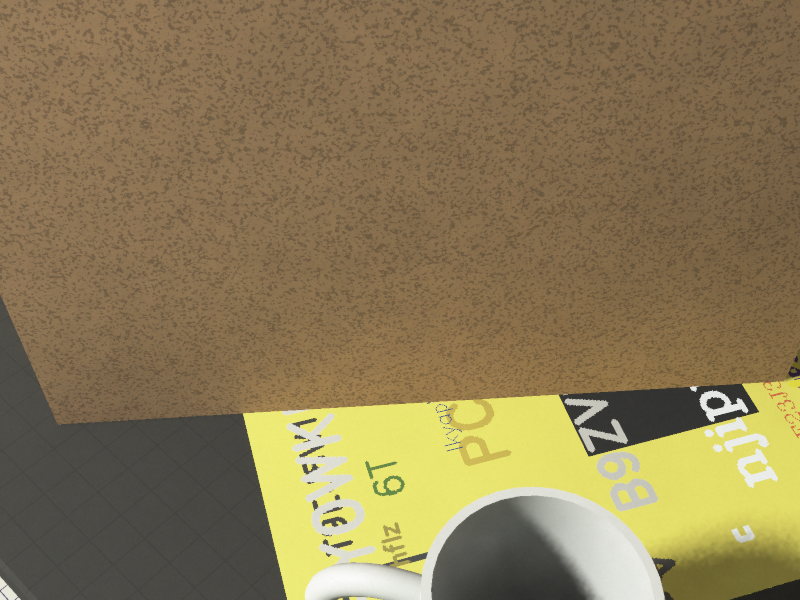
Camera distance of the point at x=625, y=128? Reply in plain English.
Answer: From the viewpoint of this photo, the point at x=625, y=128 is 32 cm away.
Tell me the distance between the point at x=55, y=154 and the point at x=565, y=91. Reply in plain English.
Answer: The 3D distance between the point at x=55, y=154 and the point at x=565, y=91 comes to 15 cm.
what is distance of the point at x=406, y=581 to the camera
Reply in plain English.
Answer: The photo places the point at x=406, y=581 at a depth of 30 cm.
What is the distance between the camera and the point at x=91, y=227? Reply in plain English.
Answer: The camera sees the point at x=91, y=227 at a depth of 33 cm.
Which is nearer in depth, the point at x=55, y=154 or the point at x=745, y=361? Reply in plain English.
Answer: Measured from the camera, the closer of the point at x=55, y=154 and the point at x=745, y=361 is the point at x=55, y=154.
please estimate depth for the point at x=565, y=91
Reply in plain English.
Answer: Measured from the camera, the point at x=565, y=91 is 31 cm away.
